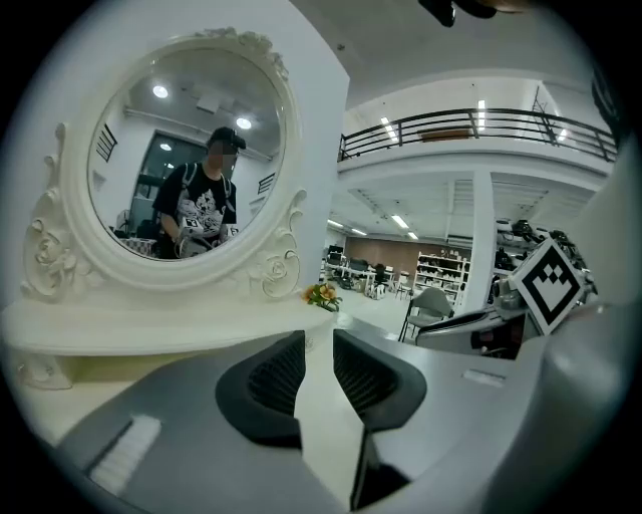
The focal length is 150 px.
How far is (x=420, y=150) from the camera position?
1701mm

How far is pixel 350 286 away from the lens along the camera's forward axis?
4896 millimetres

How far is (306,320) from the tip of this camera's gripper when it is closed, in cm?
22.7

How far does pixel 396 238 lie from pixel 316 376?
16.821ft

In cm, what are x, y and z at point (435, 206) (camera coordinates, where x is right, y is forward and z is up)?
(271.4, 300.5, 118.0)

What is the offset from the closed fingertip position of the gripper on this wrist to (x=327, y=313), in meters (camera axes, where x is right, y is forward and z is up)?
(0.008, 0.271, -0.098)

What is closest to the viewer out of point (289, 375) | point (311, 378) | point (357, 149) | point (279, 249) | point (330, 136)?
point (289, 375)

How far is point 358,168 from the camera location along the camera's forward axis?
2435 millimetres

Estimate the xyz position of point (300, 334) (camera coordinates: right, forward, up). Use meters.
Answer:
(-0.015, 0.100, -0.056)

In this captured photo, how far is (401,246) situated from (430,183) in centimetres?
292.0

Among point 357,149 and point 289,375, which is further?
point 357,149

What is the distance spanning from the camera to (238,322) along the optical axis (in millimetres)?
252

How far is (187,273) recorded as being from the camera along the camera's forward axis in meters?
0.222

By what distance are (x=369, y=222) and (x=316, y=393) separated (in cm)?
448.6

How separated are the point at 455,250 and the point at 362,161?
4524 millimetres

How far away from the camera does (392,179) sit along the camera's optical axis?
2183mm

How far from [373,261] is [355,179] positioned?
10.064 feet

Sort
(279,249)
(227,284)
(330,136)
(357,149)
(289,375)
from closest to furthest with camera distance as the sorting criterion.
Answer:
(289,375) → (227,284) → (279,249) → (330,136) → (357,149)

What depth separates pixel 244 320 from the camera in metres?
0.265

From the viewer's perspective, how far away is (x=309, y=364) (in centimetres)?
28.4

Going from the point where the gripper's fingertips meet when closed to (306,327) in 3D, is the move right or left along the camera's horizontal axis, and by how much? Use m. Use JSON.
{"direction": "left", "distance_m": 0.039}

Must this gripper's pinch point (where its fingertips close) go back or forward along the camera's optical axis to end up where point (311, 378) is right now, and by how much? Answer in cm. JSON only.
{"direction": "forward", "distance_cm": 13.4}

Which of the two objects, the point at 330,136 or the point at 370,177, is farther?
the point at 370,177

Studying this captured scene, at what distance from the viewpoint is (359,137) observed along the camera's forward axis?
261.1cm

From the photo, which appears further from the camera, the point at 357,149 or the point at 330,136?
the point at 357,149

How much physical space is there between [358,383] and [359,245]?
5243mm

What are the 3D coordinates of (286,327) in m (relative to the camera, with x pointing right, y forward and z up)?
(-0.067, 0.270, -0.138)
